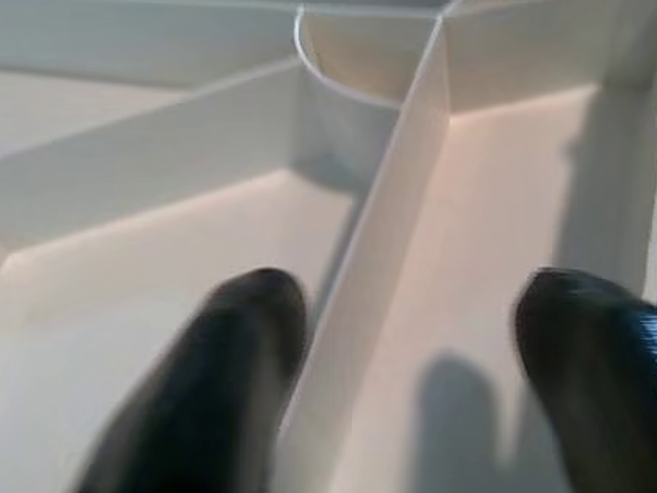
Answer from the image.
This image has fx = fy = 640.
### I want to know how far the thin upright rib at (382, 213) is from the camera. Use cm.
13.1 cm

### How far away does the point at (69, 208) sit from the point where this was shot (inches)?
6.9 in

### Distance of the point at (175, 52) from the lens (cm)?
18.9 cm

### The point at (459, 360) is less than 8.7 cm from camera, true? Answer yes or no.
no

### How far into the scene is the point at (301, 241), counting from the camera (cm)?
15.5 cm

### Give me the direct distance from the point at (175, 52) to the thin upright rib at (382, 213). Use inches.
3.8 in

